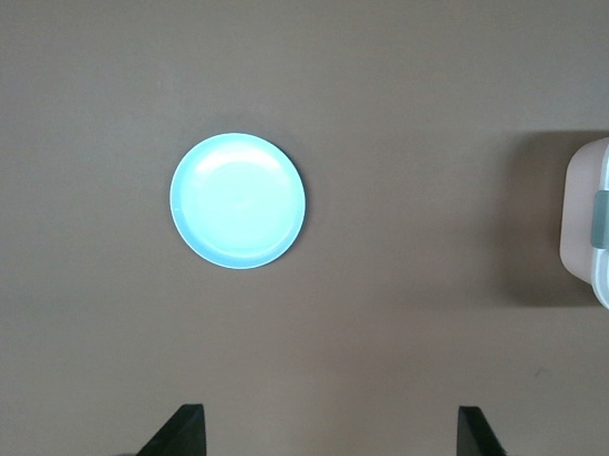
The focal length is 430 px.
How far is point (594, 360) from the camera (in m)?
0.672
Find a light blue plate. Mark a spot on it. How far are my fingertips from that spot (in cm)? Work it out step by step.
Where the fingertips would meet: at (330, 430), depth ~ 16.4 cm
Light blue plate: at (237, 192), depth ~ 59.7 cm
Ahead = object depth - fingertip depth = 59.7 - 16.4 = 43.3 cm
Right of the fingertips ~ -15.7 cm
Down from the fingertips ~ -16.8 cm
Distance = sqrt(ahead**2 + right**2 + down**2) = sqrt(43.3**2 + (-15.7)**2 + (-16.8)**2) = 49.0 cm
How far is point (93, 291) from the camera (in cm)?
62.6
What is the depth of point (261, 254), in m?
0.614
